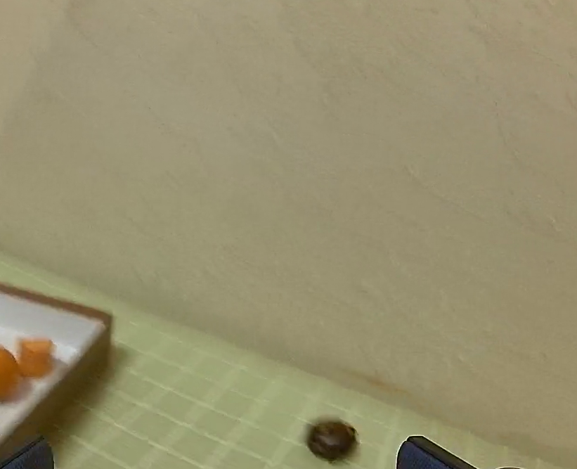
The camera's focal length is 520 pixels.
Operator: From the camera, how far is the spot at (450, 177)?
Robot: 17.8 in.
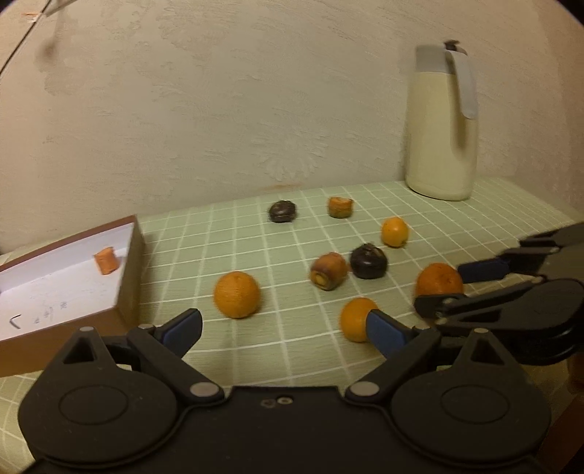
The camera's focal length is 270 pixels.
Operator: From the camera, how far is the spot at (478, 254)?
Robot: 10.5 in.
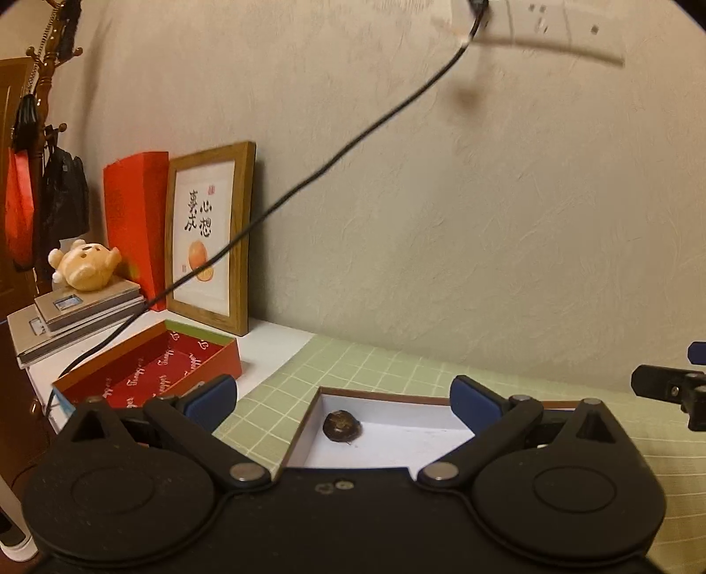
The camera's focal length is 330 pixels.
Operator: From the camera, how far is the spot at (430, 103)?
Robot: 15.7 in.
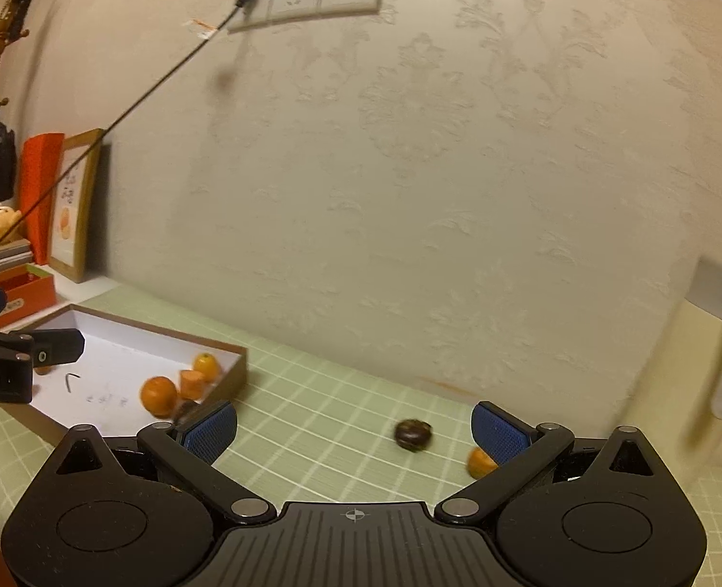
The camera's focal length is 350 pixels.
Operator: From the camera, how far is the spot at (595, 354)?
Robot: 14.8 in.
